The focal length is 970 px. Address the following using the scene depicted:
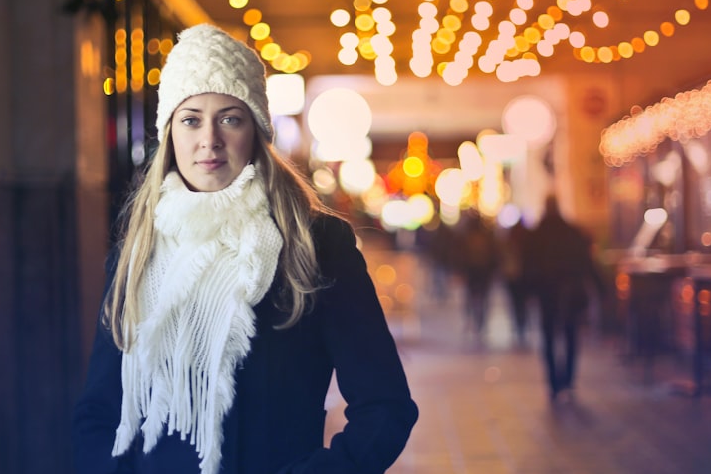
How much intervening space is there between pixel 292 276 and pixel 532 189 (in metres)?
21.7

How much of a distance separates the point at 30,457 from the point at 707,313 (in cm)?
768

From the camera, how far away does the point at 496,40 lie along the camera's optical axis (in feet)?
42.8

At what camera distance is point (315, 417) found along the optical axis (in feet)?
6.97

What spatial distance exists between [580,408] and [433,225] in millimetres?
43060

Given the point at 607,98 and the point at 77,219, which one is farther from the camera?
the point at 607,98

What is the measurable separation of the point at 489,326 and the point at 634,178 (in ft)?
12.0

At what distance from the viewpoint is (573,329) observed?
9.29 metres

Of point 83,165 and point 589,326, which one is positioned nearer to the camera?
point 83,165

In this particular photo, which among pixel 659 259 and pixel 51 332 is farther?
pixel 659 259

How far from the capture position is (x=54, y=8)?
4844 millimetres

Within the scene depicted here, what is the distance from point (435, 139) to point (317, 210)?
105 ft

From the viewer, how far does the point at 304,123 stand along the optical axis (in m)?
19.7

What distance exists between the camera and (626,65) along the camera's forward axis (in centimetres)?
1498

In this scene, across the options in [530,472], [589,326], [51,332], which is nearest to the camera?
[51,332]

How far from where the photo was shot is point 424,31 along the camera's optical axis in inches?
492

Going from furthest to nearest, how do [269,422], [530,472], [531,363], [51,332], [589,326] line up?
[589,326]
[531,363]
[530,472]
[51,332]
[269,422]

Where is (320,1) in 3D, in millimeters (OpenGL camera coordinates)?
(-449, 2996, -12272)

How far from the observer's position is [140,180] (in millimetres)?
2749

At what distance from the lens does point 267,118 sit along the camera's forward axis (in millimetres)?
2345

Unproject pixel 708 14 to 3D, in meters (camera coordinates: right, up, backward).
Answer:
(3.46, 2.18, -9.41)

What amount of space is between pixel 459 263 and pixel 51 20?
11731 mm

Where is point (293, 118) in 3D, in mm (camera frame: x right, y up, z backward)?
(-1192, 2264, -18547)
